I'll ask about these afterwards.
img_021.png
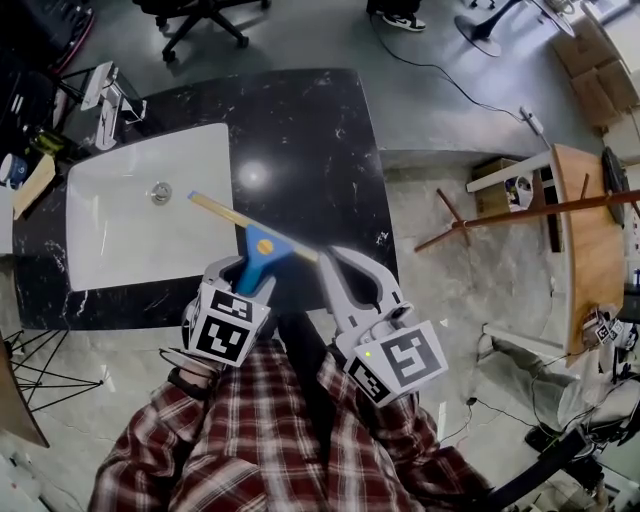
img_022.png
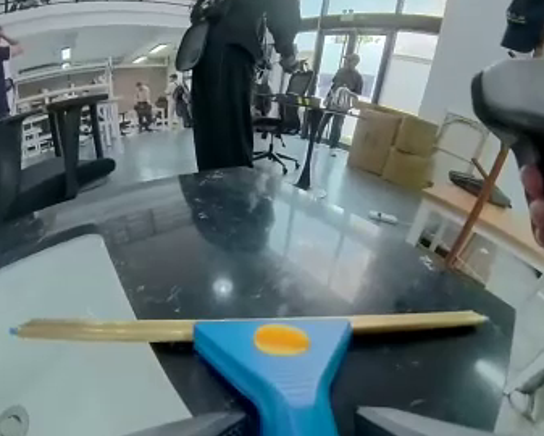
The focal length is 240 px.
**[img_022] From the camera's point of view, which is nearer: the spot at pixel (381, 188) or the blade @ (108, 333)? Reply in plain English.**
Of the spot at pixel (381, 188) and the blade @ (108, 333), the one in front from the camera's view is the blade @ (108, 333).

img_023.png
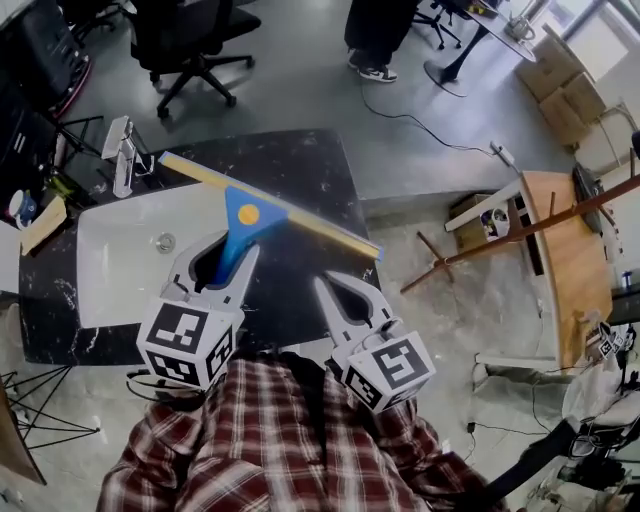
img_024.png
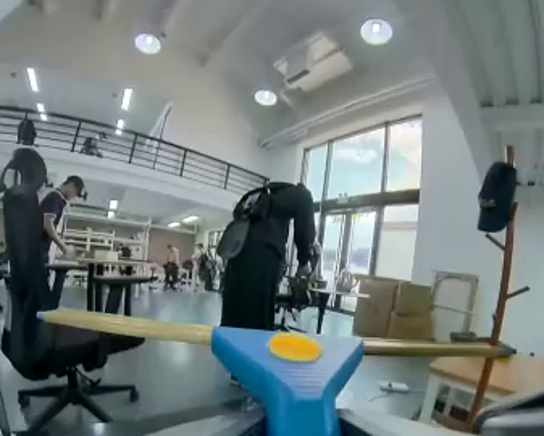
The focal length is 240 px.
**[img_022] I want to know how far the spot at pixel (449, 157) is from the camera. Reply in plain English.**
The photo places the spot at pixel (449, 157) at a depth of 10.3 ft.

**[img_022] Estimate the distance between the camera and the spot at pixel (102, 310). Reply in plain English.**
The spot at pixel (102, 310) sits 0.5 ft from the camera.

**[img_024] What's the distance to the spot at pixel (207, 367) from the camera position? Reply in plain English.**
The camera depth at the spot at pixel (207, 367) is 5.5 ft.

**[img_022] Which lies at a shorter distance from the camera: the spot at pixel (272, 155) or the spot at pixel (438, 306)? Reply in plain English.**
In the comparison between the spot at pixel (272, 155) and the spot at pixel (438, 306), the closer to the camera is the spot at pixel (438, 306).

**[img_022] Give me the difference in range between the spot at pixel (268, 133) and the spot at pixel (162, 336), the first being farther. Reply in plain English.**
The extra depth of the spot at pixel (268, 133) over the spot at pixel (162, 336) is 9.2 ft.

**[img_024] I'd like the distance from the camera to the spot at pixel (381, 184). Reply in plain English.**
The camera's distance to the spot at pixel (381, 184) comes out to 16.3 ft.

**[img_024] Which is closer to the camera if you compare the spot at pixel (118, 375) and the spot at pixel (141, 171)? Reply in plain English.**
Out of the spot at pixel (118, 375) and the spot at pixel (141, 171), closest to the camera is the spot at pixel (118, 375).

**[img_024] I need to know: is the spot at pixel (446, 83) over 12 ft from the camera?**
No

